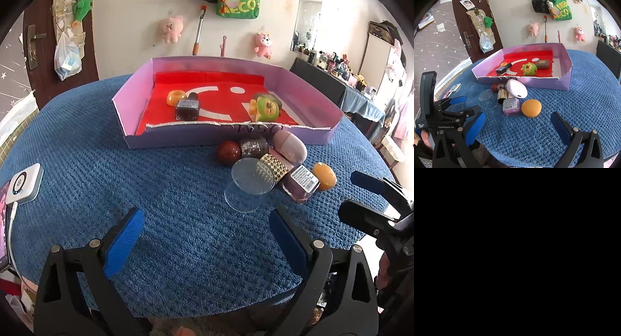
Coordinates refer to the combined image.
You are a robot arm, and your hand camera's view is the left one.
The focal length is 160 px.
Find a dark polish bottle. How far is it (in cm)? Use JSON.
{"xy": [187, 108], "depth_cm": 20.9}
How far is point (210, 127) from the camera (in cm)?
15.9
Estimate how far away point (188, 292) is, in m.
0.090
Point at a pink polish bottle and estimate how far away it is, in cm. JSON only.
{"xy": [301, 182], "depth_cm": 14.1}
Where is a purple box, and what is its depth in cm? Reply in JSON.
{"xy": [166, 141], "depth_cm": 17.3}
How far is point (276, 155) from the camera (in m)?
0.167
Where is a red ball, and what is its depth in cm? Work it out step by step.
Location: (229, 152)
Endpoints: (218, 161), (238, 144)
Size in the image = √((238 − 218)² + (161 − 144)²) = 26 px
Real size ≈ 2.8 cm
Depth = focal length × real size / size in the image = 160 × 2.8 / 26 = 17.2 cm
